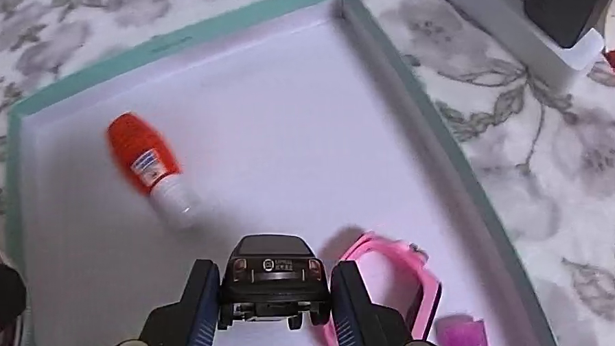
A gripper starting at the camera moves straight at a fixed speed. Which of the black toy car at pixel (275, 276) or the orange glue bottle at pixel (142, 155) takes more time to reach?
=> The orange glue bottle
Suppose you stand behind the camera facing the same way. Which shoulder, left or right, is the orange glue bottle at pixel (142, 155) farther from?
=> Right
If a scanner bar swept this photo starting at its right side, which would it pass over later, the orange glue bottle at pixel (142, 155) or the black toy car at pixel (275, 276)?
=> The orange glue bottle
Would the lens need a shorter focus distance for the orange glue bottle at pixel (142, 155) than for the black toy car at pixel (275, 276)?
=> No
